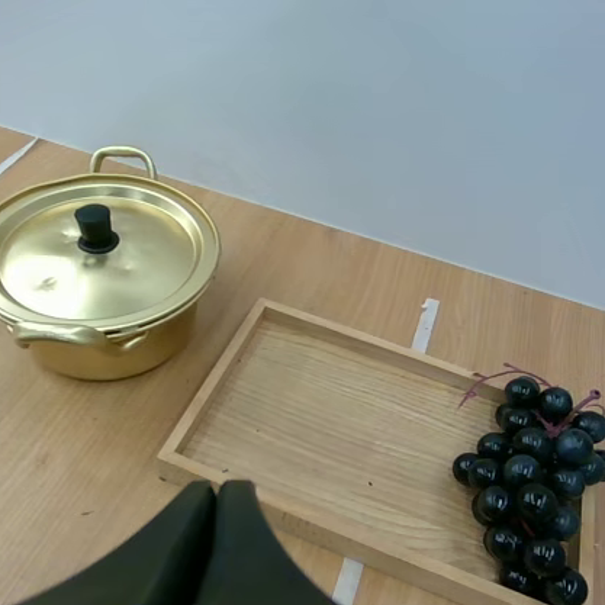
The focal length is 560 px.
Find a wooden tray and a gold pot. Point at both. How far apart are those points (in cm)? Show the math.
Wooden tray: at (346, 427), depth ≈ 38.9 cm
Gold pot: at (95, 264), depth ≈ 37.5 cm
Offset across the image ≈ 20.2 cm
Depth offset = 38.9 − 37.5 = 1.4 cm
Distance = √(offset across the image² + depth offset²) = √(20.2² + 1.4²) = 20.2 cm
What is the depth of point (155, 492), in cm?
35.4
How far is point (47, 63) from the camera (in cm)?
54.1
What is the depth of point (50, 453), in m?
0.365
